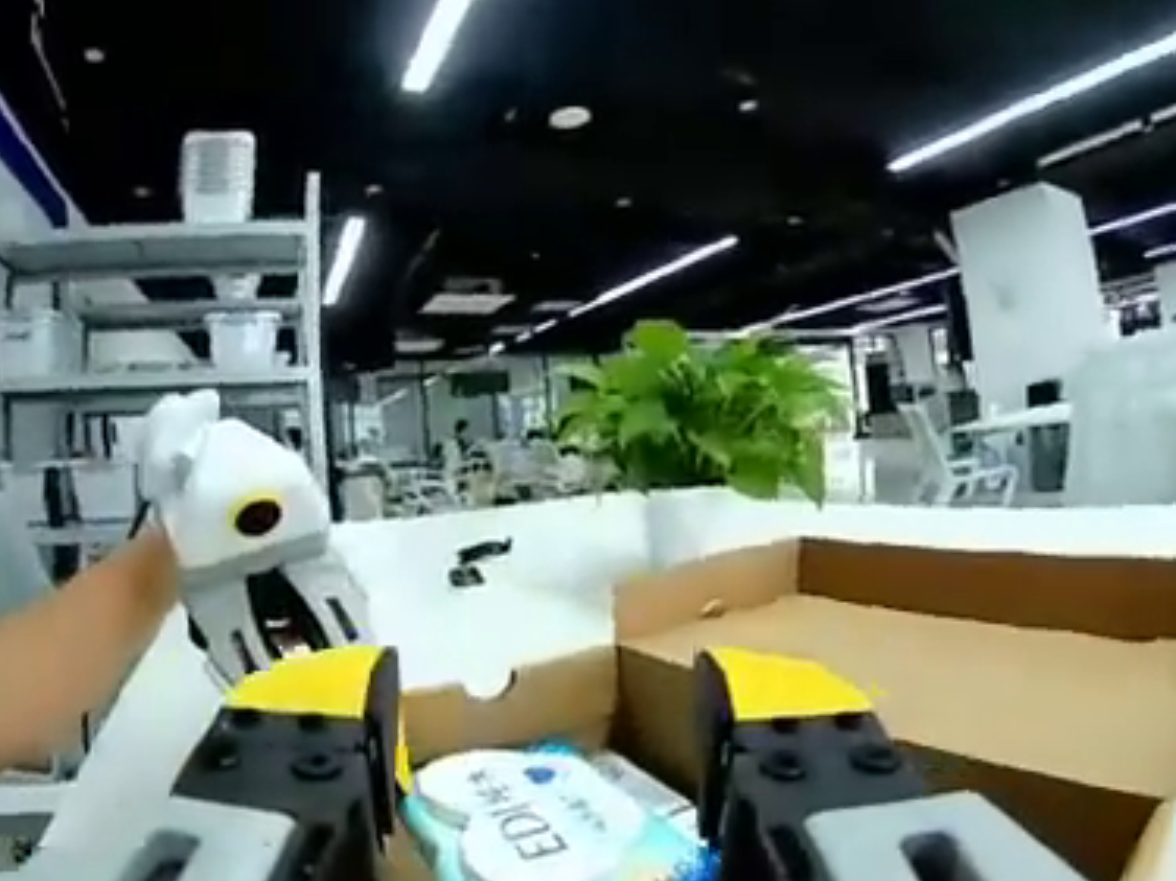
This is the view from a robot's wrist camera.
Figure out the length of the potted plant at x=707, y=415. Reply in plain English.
It's 13.7 inches long.
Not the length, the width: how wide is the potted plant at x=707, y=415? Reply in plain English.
6.6 inches, roughly.
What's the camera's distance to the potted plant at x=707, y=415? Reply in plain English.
Close to 28.9 inches.
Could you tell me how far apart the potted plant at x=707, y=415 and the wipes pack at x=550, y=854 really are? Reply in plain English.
Somewhere around 23.5 inches.
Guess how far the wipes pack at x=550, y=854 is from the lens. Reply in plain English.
Roughly 7.2 inches.
